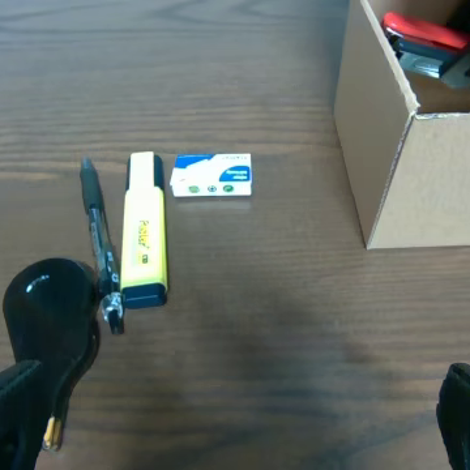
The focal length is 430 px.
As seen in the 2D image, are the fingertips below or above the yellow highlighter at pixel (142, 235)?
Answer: below
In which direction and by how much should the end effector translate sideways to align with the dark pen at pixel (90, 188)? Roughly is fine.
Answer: 10 cm left
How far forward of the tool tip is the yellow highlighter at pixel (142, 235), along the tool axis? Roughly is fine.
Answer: 15 cm
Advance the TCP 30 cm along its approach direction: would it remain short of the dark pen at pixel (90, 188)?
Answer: nope
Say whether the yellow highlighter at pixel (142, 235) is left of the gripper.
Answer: yep
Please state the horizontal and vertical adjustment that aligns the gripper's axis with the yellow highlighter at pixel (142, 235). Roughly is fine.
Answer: 6 cm left, then 4 cm down
